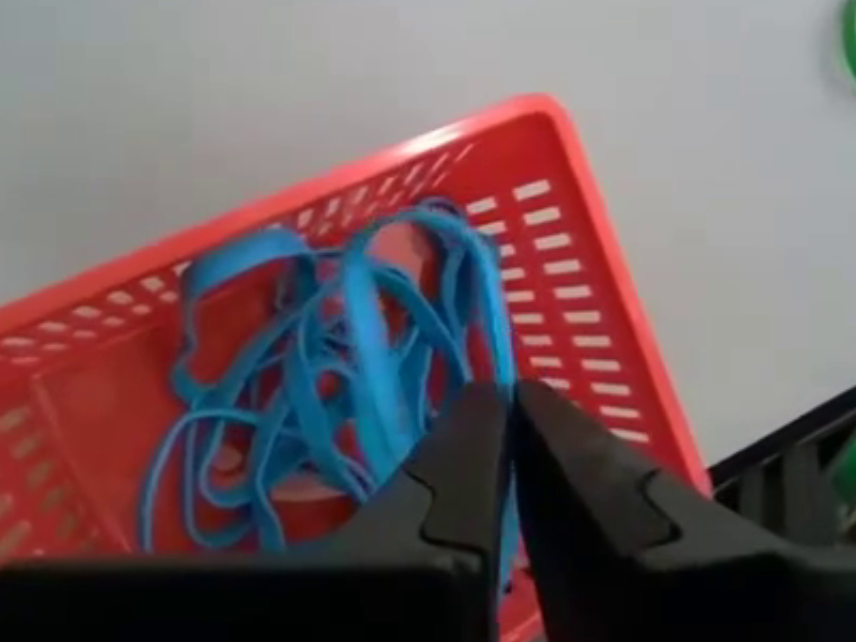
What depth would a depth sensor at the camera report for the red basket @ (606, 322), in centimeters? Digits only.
17.1
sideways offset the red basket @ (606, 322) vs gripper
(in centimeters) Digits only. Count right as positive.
3.0
